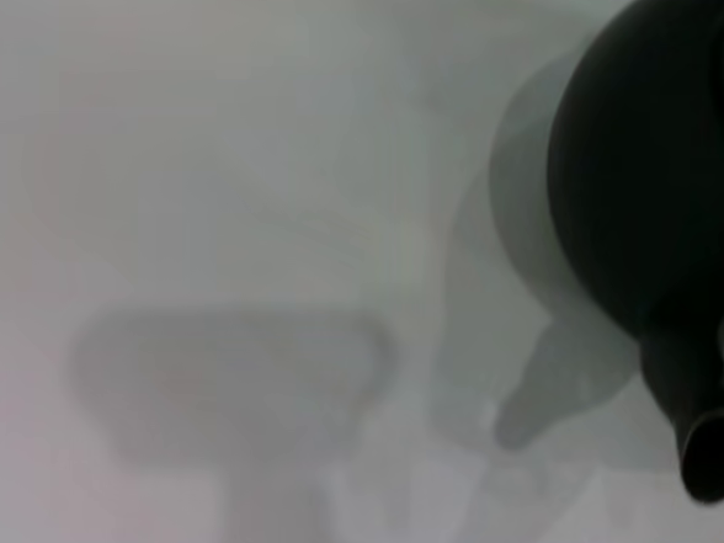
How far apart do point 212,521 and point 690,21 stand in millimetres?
191

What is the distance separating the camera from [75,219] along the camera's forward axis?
0.26 m

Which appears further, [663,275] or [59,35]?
[59,35]

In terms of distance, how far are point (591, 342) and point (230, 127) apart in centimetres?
14.5

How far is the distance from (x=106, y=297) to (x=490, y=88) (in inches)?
6.08

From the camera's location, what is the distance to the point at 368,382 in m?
0.24

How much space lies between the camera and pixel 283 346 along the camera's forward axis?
24.2 cm

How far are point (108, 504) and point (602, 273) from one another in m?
0.16

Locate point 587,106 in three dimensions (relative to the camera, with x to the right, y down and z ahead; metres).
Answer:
(0.062, -0.046, 0.208)

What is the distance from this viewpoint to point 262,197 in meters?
0.26

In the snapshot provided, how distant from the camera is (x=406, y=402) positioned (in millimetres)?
236

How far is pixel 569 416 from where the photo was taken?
0.769 ft

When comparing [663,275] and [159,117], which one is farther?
[159,117]

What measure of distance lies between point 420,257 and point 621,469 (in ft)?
0.30

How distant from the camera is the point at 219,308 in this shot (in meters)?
0.25

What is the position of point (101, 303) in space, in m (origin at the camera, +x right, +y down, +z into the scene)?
(-0.085, 0.011, 0.247)

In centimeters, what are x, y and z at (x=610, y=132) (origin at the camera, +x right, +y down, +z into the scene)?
(6.6, -3.7, 20.0)

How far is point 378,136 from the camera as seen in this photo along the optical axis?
0.886ft

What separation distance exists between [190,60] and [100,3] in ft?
0.15

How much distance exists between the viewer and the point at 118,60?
28.1 centimetres
